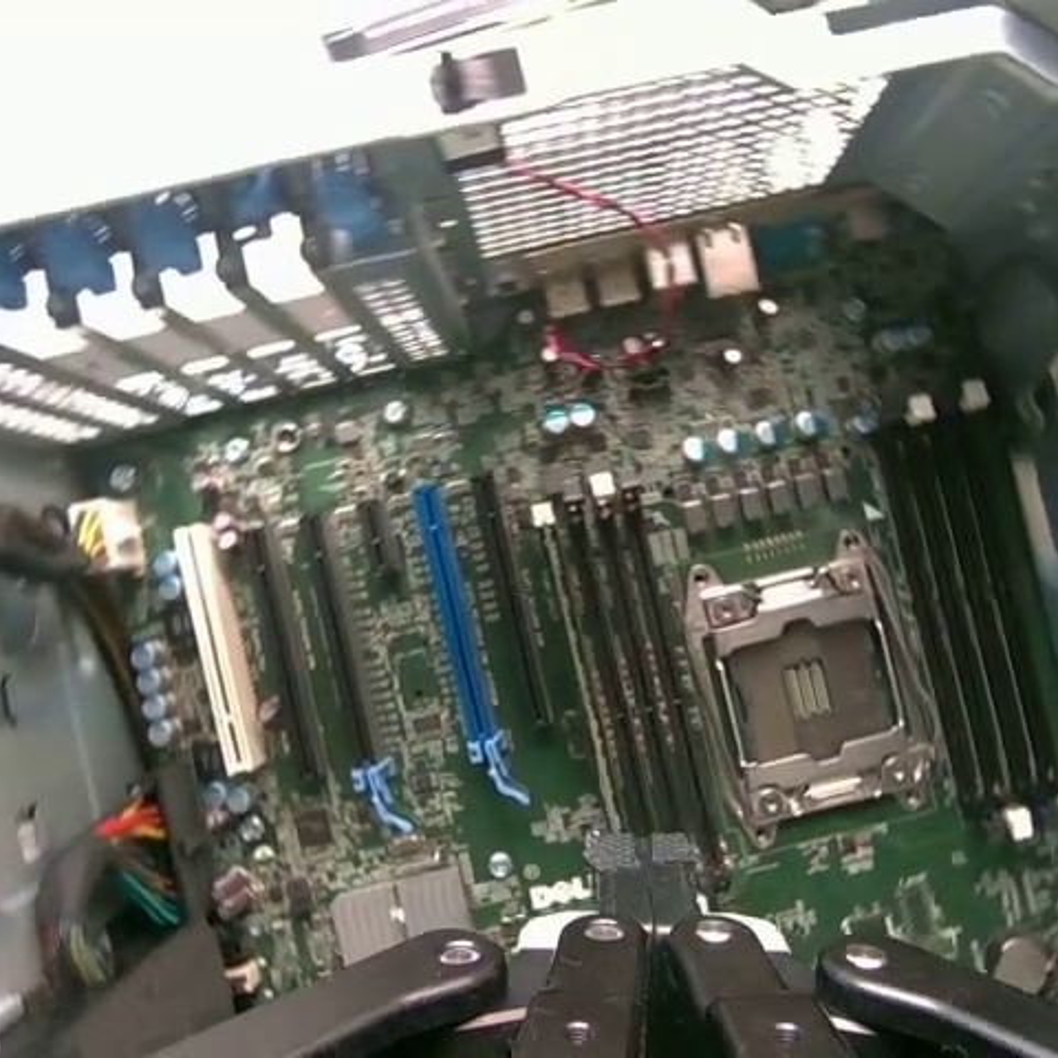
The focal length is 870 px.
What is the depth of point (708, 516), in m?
0.31
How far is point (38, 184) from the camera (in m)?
0.16
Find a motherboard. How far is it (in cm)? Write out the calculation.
Position in the image: (675, 563)
Endpoints: (205, 807), (1038, 605)
Apparent span = √((1038 − 205)² + (807 − 605)²) = 857 px
Actual span ≈ 30.6 cm
Depth = focal length × actual span / apparent span = 870 × 30.6 / 857 = 31.1 cm
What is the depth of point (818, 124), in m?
0.24
